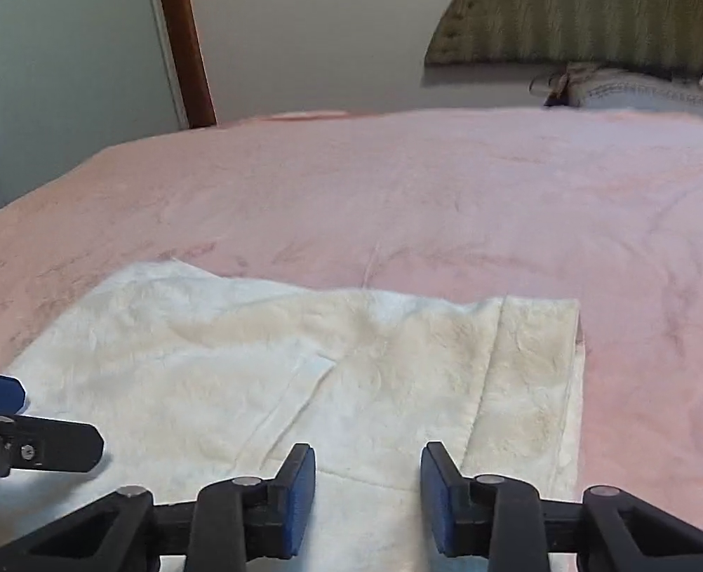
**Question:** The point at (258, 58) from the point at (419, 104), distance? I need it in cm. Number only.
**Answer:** 52.3

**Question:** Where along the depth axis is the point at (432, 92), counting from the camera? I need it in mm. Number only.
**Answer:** 1417

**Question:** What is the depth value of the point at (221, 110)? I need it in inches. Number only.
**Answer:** 64.8

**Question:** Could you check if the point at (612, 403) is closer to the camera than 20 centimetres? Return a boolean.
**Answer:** False

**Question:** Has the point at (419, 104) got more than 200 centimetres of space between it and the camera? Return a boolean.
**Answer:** False

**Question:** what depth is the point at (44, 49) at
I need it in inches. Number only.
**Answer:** 39.8

